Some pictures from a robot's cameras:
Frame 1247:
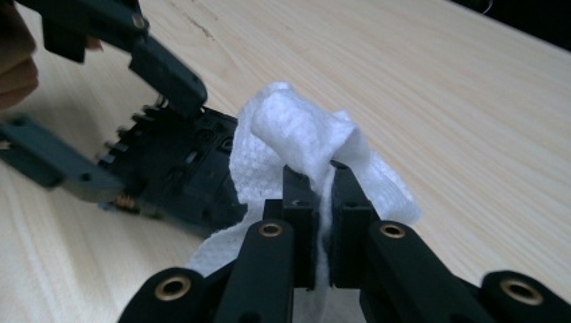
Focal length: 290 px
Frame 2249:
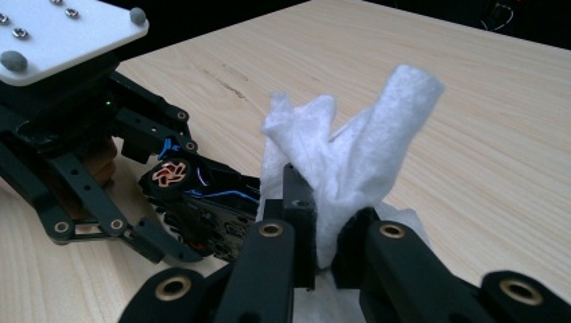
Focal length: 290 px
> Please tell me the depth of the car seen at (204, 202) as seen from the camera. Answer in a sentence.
It's roughly 131 mm from the lens.
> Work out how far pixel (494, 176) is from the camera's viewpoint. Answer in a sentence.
It's roughly 210 mm from the lens.
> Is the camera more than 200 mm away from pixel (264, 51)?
Yes
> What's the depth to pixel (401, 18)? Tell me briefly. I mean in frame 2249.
Roughly 447 mm from the viewpoint.
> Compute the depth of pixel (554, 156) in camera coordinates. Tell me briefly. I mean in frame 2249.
Somewhere near 220 mm.
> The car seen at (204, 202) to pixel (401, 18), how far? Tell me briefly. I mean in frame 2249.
Estimated: 451 mm.
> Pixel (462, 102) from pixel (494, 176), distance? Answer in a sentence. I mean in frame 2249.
That's roughly 97 mm.
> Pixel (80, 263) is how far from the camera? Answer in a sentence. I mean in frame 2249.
I'd estimate 182 mm.
